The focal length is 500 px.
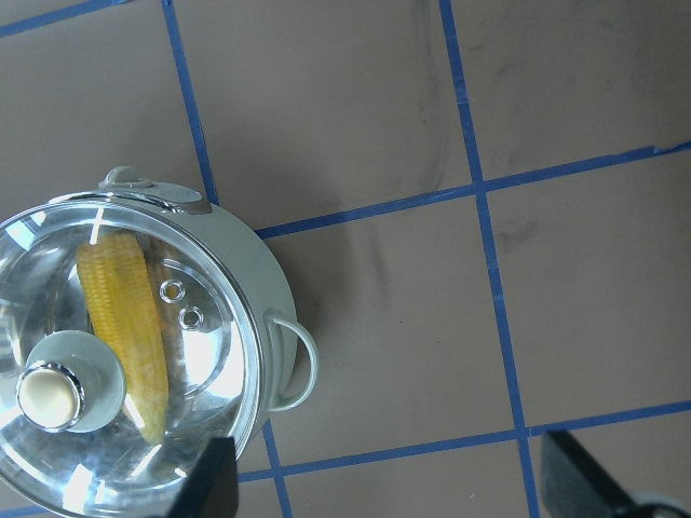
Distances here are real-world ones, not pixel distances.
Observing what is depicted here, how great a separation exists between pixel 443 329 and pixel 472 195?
0.416 ft

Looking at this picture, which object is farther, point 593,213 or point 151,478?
point 593,213

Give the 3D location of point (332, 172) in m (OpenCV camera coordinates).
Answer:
(-0.018, -0.076, 0.456)

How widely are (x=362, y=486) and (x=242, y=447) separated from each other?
192mm

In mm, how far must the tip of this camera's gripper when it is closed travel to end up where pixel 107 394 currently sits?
233

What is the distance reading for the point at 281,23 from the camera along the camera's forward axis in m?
0.44

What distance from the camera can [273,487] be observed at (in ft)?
1.65

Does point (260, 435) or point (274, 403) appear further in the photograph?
point (260, 435)

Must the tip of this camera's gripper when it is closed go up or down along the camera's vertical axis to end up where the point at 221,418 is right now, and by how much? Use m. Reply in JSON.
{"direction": "down", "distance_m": 0.066}

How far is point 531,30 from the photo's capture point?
0.43 meters

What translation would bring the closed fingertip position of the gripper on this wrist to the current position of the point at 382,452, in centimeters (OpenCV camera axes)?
(1.9, 13.4, 33.0)

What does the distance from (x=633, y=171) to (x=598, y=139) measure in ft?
0.14

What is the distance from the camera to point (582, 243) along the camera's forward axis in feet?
1.47

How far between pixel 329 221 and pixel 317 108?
0.10 meters

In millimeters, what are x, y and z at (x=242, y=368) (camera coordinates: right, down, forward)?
(-80, 82, 363)

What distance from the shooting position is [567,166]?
43.9 centimetres

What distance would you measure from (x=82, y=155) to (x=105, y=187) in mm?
135

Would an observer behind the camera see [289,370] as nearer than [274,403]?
No

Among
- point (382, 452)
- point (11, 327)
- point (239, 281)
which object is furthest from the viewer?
point (382, 452)

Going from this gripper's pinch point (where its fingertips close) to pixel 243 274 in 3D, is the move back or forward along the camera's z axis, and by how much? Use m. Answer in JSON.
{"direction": "forward", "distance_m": 0.198}

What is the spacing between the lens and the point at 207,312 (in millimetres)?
406

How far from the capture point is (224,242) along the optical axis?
367mm

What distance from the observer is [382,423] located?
48.5 centimetres

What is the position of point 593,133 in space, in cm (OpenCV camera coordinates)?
(21.0, -10.7, 43.3)

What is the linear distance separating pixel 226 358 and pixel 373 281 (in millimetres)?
151

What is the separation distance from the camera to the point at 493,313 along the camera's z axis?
462 millimetres

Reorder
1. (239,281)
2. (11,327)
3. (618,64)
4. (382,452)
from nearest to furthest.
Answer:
(239,281)
(11,327)
(618,64)
(382,452)
